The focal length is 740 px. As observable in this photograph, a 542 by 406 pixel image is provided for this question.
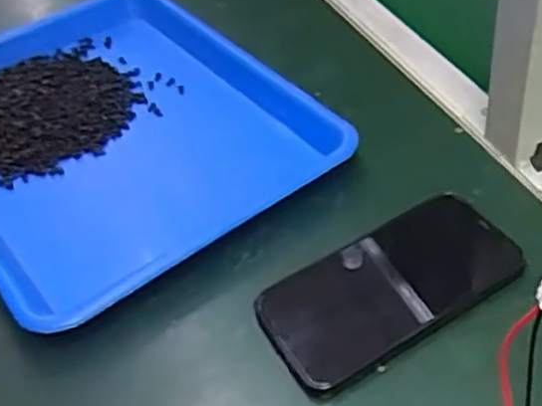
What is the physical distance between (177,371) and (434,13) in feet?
2.71

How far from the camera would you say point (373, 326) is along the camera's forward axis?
43.1cm

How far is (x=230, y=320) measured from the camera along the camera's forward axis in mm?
457

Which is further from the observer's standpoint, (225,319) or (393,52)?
(393,52)

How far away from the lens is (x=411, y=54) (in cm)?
62.8

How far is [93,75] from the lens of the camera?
64.9 centimetres

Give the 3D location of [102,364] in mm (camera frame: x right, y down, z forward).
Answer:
(-97, 93, 458)

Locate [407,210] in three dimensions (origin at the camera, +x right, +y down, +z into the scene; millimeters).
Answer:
(92, 5, 490)

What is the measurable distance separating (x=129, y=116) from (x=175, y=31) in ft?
0.36

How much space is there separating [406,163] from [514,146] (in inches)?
3.13

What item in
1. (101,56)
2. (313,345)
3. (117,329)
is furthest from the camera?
(101,56)

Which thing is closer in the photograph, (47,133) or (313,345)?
(313,345)

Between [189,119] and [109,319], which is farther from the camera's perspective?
[189,119]

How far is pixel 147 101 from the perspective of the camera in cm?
62.6

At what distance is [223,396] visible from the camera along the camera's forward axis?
1.395ft

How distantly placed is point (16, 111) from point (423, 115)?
12.70 inches

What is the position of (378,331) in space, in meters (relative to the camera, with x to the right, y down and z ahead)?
(0.063, 0.074, 0.429)

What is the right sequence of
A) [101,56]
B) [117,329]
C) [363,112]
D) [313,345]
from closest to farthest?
[313,345]
[117,329]
[363,112]
[101,56]

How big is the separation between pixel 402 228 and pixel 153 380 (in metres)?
0.18

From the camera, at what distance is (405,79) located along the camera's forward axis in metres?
0.60

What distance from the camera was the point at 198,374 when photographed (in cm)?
43.8

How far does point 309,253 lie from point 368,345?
0.260ft

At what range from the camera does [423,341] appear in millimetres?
425
